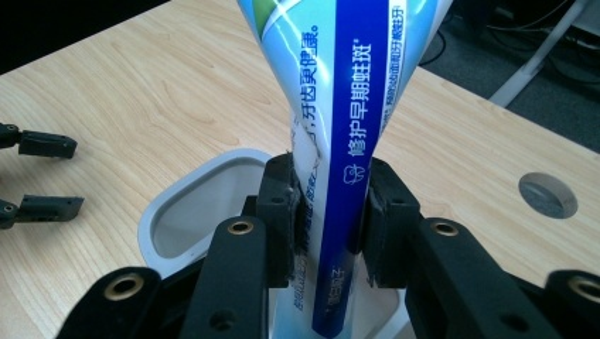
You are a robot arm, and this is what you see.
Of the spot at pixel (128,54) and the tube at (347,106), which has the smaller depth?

tube at (347,106)

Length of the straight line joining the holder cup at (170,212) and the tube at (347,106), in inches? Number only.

4.6

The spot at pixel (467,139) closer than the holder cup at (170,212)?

no

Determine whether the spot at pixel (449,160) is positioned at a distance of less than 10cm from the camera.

no

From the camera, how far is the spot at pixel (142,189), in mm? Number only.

280

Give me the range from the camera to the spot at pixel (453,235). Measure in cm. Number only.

7.0

